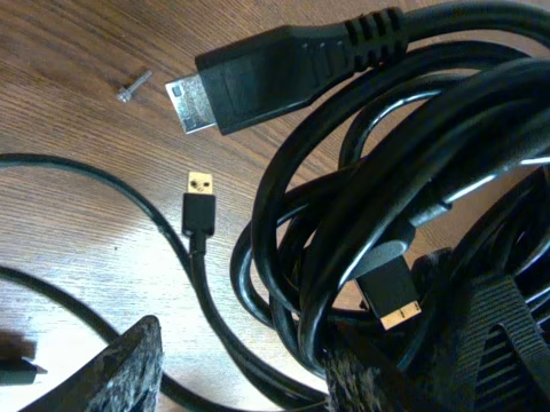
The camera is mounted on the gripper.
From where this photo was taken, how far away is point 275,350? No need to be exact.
Looks like 0.42 m.

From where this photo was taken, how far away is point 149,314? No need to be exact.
Looks like 0.27 m.

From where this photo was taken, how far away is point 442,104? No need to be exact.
Looks like 0.09 m.

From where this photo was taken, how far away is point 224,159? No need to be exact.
Looks like 0.26 m.

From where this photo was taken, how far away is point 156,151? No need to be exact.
Looks like 0.22 m.

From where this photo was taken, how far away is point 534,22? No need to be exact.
Looks like 0.10 m.

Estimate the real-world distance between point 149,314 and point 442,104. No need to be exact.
roughly 0.25 m

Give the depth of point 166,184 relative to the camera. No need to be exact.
It's about 0.24 m away.

